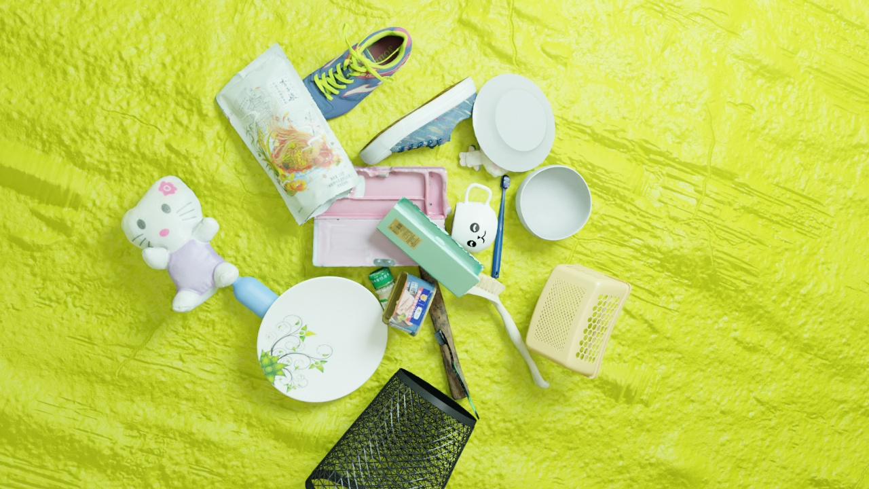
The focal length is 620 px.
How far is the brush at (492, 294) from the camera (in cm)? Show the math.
Edges: (472, 286), (549, 386)
True size across the view ≈ 23.1 cm
Size in pixels = √((549 − 472)² + (386 − 286)²) = 126 px
Depth = focal length × true size ÷ size in pixels = 620 × 23.1 ÷ 126 = 113.7 cm
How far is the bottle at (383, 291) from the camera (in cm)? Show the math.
Edges: (368, 275), (385, 311)
True size across the view ≈ 7.2 cm
Size in pixels = √((385 − 368)² + (311 − 275)²) = 40 px
Depth = focal length × true size ÷ size in pixels = 620 × 7.2 ÷ 40 = 111.6 cm
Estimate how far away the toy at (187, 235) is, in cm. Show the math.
Edges: (146, 191), (213, 294)
True size across the view ≈ 20.1 cm
Size in pixels = √((213 − 146)² + (294 − 191)²) = 123 px
Depth = focal length × true size ÷ size in pixels = 620 × 20.1 ÷ 123 = 101.3 cm
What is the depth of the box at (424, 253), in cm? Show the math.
Edges: (390, 210), (475, 285)
True size across the view ≈ 18.7 cm
Size in pixels = √((475 − 390)² + (285 − 210)²) = 113 px
Depth = focal length × true size ÷ size in pixels = 620 × 18.7 ÷ 113 = 102.6 cm
